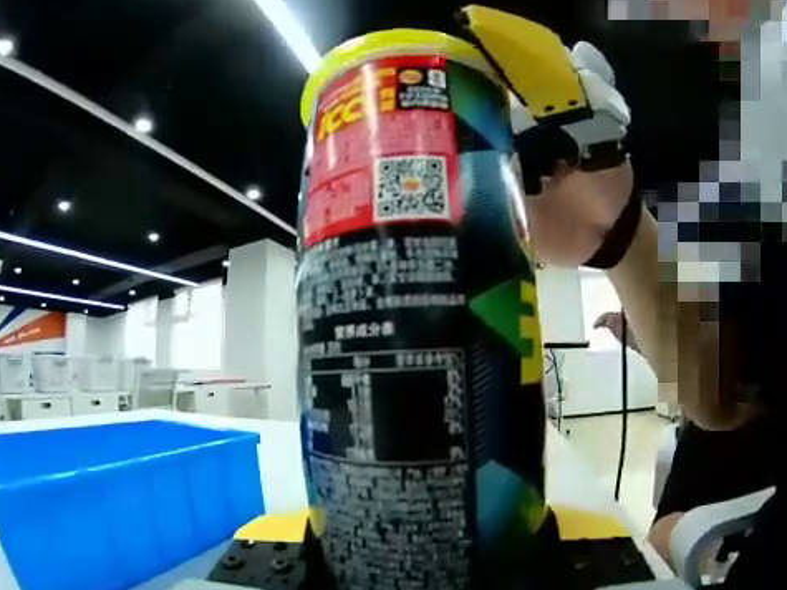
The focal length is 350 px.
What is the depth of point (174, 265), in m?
4.356
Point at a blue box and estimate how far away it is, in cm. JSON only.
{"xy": [181, 502], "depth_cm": 16.0}
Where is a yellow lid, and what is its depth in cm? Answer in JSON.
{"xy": [343, 55], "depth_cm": 7.2}
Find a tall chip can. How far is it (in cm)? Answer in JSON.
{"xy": [421, 363], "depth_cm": 6.5}
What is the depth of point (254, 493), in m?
0.235
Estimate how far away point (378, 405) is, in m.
0.065
